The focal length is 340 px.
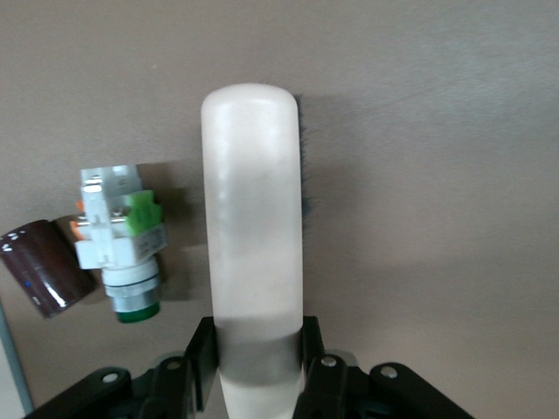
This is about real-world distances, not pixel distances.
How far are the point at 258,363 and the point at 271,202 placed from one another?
6.5 centimetres

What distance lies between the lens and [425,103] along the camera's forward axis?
0.158 metres

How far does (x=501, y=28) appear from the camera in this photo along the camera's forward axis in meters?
0.148

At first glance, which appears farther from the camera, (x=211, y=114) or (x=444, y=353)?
(x=444, y=353)

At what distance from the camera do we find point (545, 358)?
0.577ft

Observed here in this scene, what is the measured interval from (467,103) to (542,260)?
87 mm

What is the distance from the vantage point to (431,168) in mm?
164

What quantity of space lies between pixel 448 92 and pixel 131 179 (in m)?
0.159

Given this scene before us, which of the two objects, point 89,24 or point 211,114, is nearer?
point 211,114

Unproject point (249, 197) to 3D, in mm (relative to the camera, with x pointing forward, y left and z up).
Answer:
(123, 12, 5)

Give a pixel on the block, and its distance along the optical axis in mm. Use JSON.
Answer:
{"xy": [44, 265], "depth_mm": 175}

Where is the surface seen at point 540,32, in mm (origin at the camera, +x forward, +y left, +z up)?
(146, -113, 78)

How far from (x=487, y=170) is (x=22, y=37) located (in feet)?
0.799

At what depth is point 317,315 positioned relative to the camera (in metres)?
0.187

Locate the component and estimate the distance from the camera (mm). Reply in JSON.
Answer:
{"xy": [118, 238], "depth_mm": 153}

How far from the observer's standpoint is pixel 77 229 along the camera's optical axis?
158 millimetres

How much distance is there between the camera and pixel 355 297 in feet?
0.597

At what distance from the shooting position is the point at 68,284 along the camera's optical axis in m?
0.181

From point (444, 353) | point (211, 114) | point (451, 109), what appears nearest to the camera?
point (211, 114)
